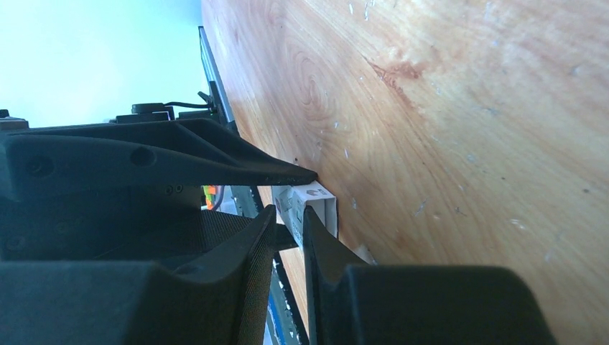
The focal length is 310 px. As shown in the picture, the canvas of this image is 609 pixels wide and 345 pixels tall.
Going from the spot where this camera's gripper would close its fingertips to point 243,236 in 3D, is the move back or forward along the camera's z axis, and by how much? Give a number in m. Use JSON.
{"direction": "back", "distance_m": 0.048}

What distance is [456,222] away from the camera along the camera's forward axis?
0.259ft

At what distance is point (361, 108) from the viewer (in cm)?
11.4

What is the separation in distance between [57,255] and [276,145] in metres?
0.143

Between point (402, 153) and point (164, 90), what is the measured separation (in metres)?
0.771

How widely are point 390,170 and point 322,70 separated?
0.203 ft

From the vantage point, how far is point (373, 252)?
120 mm

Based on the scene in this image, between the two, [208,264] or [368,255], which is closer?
[208,264]

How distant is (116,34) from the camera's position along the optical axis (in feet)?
2.072

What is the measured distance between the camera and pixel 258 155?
0.549ft

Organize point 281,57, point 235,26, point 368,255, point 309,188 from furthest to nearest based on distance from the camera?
point 235,26 → point 281,57 → point 309,188 → point 368,255

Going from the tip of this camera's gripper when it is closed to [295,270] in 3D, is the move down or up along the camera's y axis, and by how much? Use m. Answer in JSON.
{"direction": "down", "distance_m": 0.055}

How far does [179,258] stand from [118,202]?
0.133ft

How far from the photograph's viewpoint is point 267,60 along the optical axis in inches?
8.74

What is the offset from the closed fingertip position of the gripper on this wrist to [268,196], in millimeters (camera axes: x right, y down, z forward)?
(-25, 4, 132)

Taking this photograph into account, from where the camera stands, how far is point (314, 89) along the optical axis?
151 mm

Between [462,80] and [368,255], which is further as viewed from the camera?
[368,255]

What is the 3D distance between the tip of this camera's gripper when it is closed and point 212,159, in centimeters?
4.7

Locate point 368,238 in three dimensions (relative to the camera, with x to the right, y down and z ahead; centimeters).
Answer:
(2.6, 2.7, 12.2)

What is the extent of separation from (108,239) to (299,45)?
0.134 meters

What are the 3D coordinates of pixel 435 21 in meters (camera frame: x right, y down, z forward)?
(0.033, -0.037, 0.076)

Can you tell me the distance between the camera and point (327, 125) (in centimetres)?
14.3

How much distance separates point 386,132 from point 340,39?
0.045 m

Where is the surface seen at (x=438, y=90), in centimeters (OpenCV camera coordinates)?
(3.5, -2.0, 7.8)

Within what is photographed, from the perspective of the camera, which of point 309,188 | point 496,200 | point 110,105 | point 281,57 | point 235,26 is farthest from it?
point 110,105

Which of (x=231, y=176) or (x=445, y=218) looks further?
(x=231, y=176)

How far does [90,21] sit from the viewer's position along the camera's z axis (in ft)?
1.973
